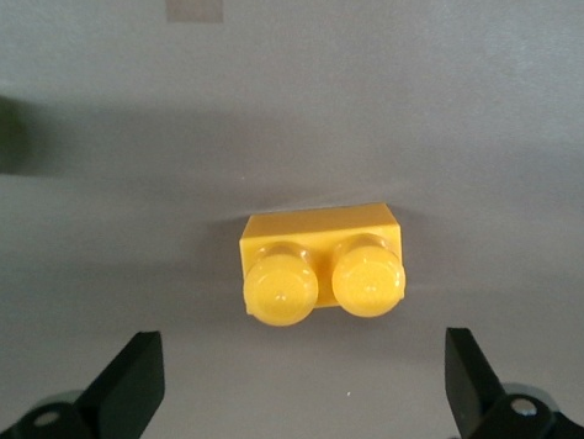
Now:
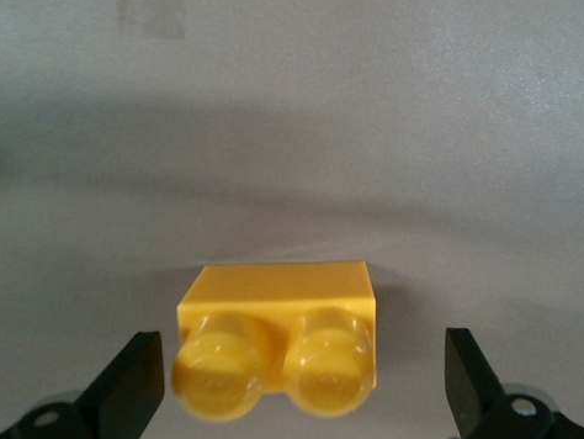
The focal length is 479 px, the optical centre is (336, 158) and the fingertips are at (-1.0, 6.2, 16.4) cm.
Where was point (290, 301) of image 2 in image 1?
[329, 232]
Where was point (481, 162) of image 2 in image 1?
[478, 114]
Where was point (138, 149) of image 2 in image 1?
[188, 119]
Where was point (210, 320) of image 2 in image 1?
[266, 249]
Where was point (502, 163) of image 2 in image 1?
[496, 113]
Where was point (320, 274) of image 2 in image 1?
[350, 213]
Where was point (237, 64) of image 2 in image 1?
[268, 42]
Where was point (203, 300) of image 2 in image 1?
[259, 235]
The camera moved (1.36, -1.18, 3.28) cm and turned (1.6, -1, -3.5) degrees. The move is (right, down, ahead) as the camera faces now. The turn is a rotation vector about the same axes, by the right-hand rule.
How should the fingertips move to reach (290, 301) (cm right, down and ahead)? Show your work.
Match in image 1: (329, 232)
Lens distortion: small
Without the rotation = (329, 232) rotated by (-1.6, 1, 3.5) degrees = (332, 245)
Parallax in y = 245 - 301 = -56 px
Pixels from centre = 245 - 158 = 87 px
Depth = (focal length · move down - pixels from centre · move ahead) / parallax = (479 · (-1.18) - 87 · 3.28) / (-56) = (-565.22 - 285.36) / (-56) = -850.58 / (-56) = 15.2 cm
Right of the camera = (x - centre x) · depth / focal length = (290 - 336) · 15.2 / 479 = -1.5 cm
Down from the camera = (y - centre y) · depth / focal length = (301 - 158) · 15.2 / 479 = 4.5 cm
From the fingertips = (right, down, depth) - fingertips = (-1.5, 4.5, 15.2) - (-1.0, 6.2, 16.4) = (-0.5, -1.7, -1.2) cm
Between the fingers? maybe
